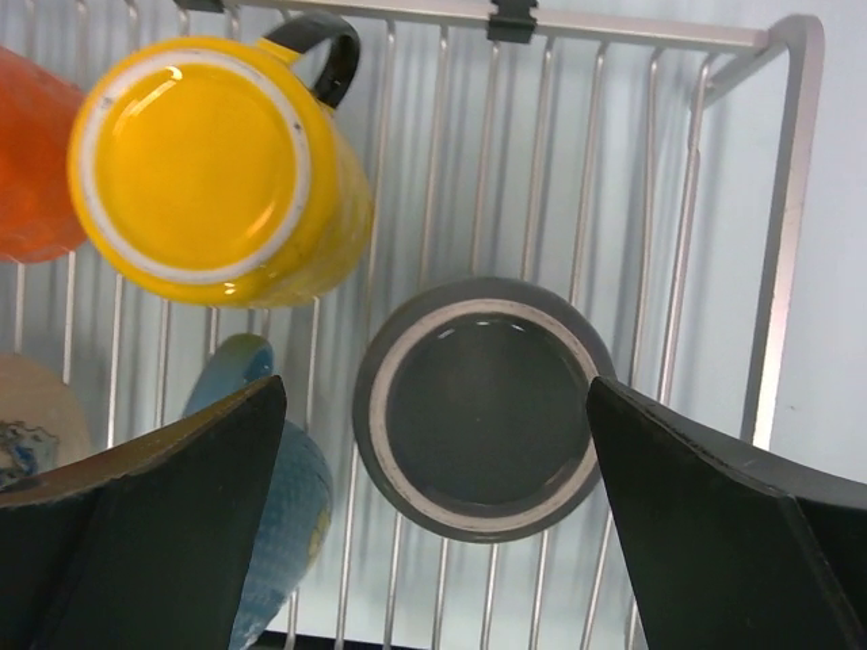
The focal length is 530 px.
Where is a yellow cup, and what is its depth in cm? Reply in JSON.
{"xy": [218, 183], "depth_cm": 15.9}
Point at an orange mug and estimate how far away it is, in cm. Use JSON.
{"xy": [41, 229], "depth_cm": 21.1}
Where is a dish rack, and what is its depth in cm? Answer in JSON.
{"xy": [543, 161], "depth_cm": 27.7}
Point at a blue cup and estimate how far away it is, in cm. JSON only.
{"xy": [295, 515], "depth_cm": 20.1}
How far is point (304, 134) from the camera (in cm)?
15.6
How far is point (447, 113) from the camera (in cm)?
27.6
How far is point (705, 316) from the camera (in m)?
0.282
